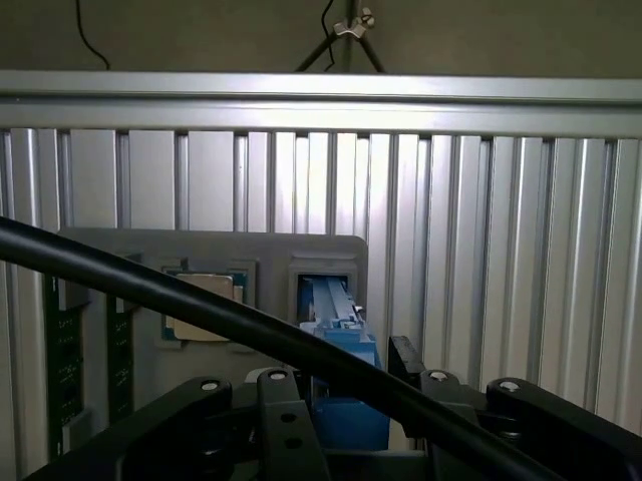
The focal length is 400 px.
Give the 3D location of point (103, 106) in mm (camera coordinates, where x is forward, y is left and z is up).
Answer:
(259, 144, 92)

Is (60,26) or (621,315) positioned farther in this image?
(60,26)

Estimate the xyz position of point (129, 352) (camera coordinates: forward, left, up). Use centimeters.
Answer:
(25.9, 12.6, -7.1)

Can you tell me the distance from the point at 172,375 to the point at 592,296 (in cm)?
28.8

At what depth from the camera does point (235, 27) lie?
1065 mm

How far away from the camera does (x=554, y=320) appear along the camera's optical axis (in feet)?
0.869

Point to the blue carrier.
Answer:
[343,344]

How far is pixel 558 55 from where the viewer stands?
42.02 inches

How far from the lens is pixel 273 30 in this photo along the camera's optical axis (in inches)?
41.88

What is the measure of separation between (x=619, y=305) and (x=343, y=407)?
0.253m

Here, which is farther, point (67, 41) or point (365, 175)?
point (67, 41)

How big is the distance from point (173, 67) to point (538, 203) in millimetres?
1082

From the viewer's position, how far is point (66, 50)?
1.073 metres

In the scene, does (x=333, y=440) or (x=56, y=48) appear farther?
(x=56, y=48)

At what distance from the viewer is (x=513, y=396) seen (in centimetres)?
10.0

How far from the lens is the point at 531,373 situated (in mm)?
268

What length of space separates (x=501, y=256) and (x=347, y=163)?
0.119 meters

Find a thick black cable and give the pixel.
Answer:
(150,287)

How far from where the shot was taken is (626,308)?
0.264 m
